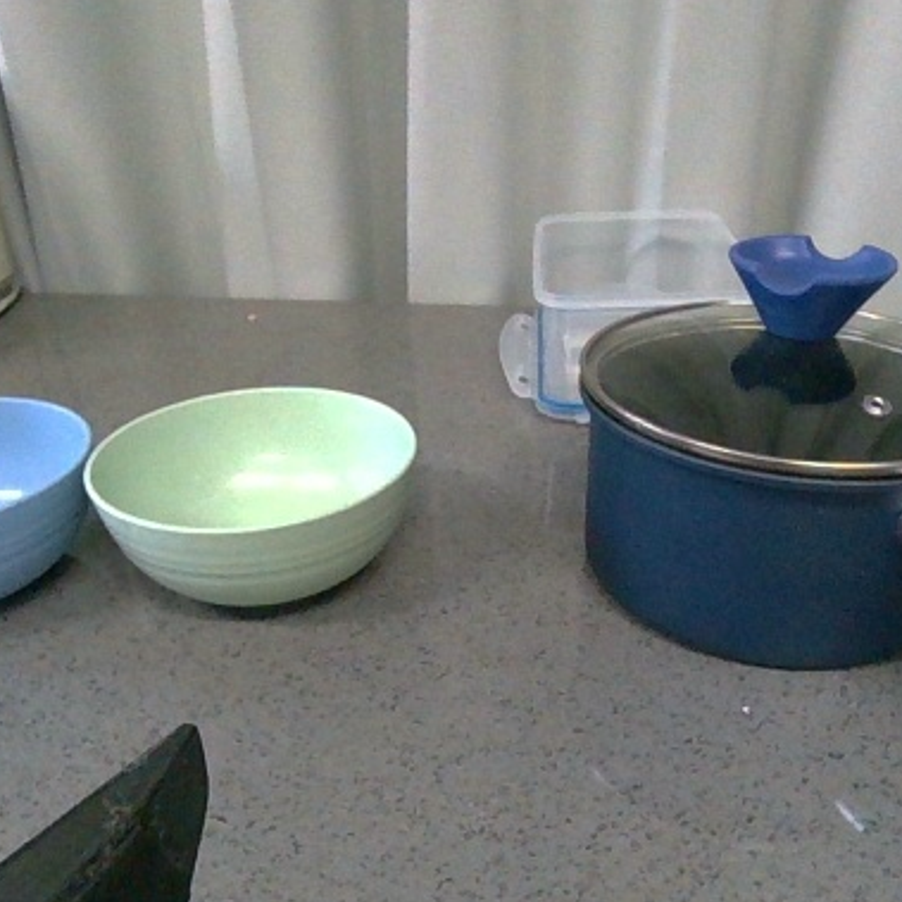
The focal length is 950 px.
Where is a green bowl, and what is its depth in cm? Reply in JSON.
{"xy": [248, 498], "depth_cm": 44.7}
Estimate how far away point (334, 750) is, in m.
0.322
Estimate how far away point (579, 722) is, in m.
0.335
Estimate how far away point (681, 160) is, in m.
0.685
